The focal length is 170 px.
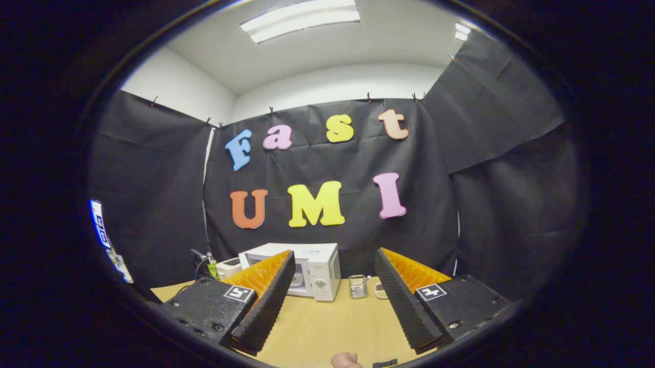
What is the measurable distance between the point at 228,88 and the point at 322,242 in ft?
8.486

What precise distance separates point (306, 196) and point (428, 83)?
1.999m

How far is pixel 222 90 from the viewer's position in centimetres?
157.6

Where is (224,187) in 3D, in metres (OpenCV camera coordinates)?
(-0.816, -0.004, 1.109)

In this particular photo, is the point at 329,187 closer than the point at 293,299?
No

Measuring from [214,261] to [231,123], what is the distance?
1.297 metres

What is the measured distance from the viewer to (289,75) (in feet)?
5.487

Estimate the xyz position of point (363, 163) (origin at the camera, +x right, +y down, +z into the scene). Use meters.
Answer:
(0.220, -0.175, 1.031)

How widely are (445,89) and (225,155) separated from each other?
183.5 cm

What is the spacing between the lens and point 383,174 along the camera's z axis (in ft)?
3.280

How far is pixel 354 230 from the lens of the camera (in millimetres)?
950

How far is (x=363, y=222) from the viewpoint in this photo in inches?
37.55

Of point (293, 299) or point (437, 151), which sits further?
point (437, 151)

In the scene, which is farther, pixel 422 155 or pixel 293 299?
pixel 422 155

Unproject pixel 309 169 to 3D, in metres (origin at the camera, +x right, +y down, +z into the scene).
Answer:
(-0.125, -0.134, 1.074)

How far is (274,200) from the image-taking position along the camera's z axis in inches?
41.94

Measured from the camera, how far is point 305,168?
1080 millimetres

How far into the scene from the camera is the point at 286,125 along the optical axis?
1159 mm

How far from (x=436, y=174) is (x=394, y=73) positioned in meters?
1.460

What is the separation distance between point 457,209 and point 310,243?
3.418ft

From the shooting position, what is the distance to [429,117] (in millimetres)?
1045
